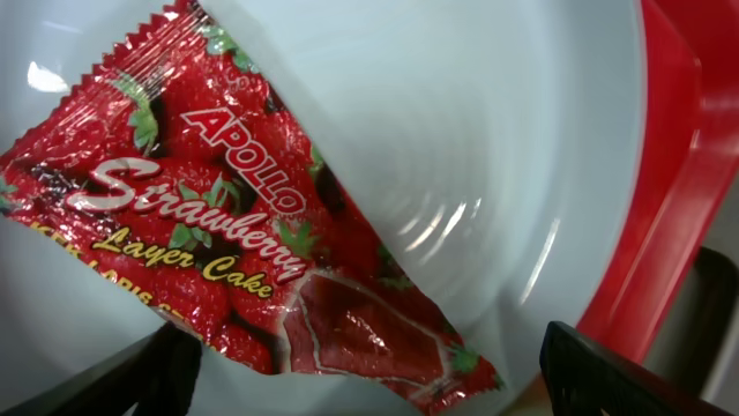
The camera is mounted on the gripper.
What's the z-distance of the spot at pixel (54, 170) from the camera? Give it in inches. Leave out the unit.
3.0
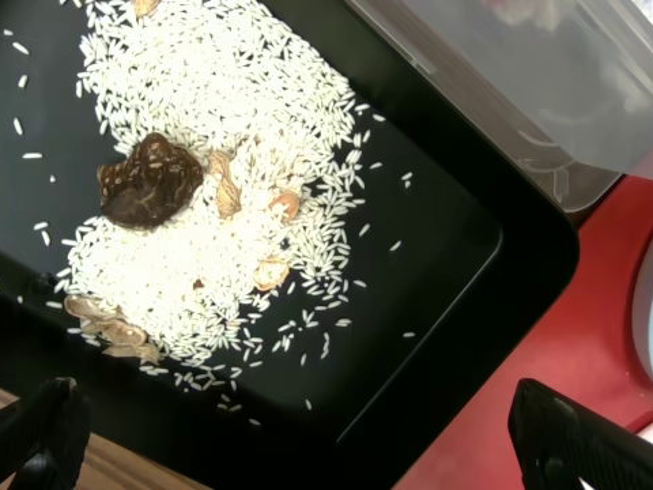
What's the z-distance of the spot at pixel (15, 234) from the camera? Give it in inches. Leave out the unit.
7.0
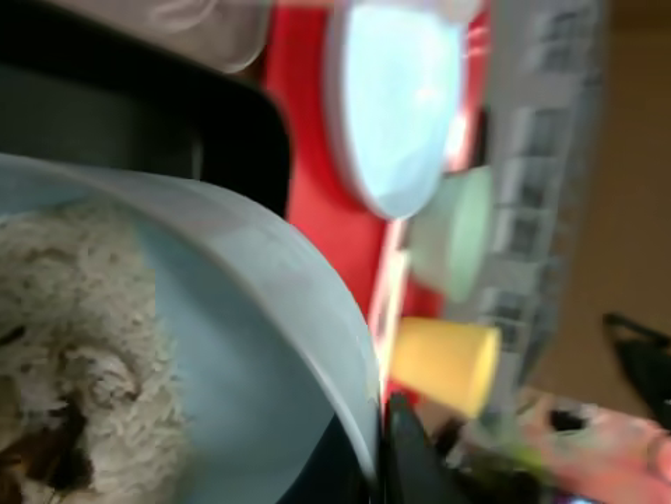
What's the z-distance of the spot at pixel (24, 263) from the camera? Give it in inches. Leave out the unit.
4.0
